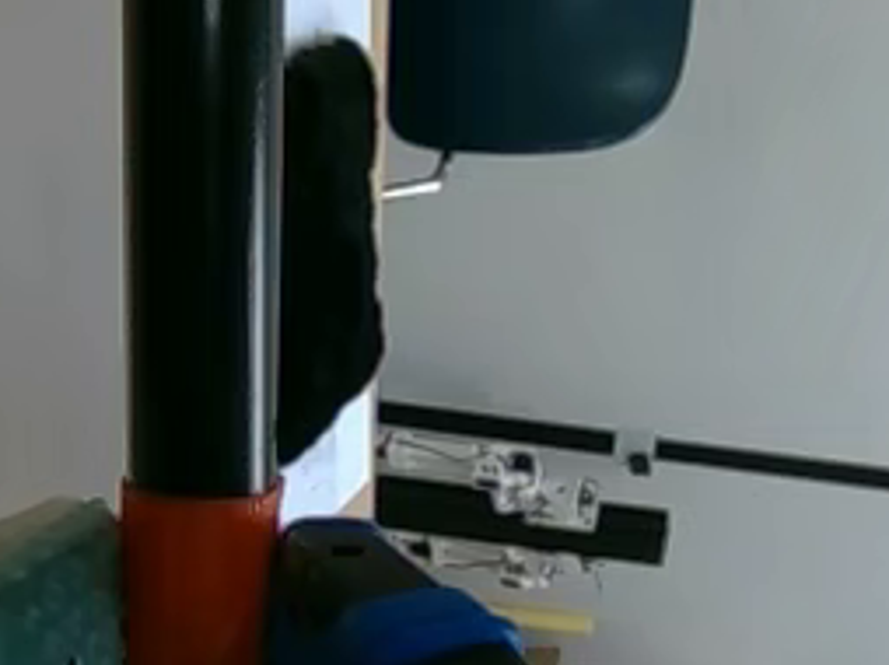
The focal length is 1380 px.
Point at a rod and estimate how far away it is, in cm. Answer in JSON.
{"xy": [197, 117], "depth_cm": 10.5}
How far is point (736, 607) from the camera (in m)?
2.268
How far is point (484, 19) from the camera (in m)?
1.044
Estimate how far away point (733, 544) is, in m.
2.116
